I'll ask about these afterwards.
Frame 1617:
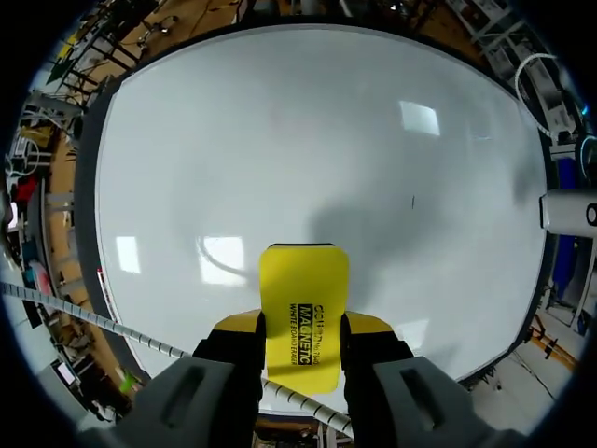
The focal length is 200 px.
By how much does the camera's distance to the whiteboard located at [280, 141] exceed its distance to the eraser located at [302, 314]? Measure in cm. Approx. 6.6 cm.
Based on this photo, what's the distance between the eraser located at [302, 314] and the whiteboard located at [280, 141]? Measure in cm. Approx. 14.8 cm.
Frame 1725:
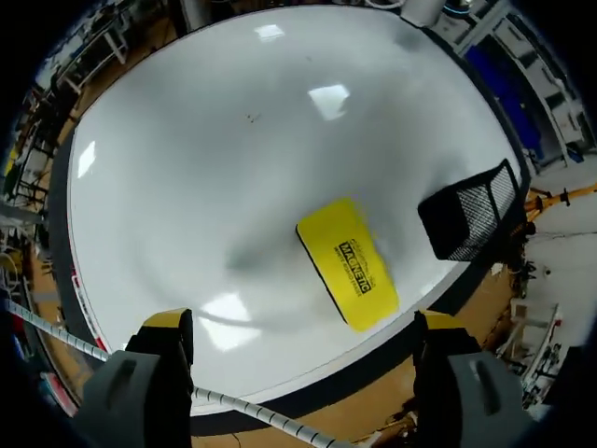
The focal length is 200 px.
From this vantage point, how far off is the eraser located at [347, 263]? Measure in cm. Approx. 14.9 cm.
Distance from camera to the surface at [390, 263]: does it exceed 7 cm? Yes.
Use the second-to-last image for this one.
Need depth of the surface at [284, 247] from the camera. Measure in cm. Approx. 10.8 cm.
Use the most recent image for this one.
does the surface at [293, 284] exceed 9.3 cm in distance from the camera Yes.
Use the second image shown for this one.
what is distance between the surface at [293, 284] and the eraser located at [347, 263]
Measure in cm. Approx. 5.2 cm.
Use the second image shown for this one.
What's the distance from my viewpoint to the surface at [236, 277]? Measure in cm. Approx. 16.4 cm.
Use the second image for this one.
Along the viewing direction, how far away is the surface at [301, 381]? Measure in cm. Approx. 16.0 cm.
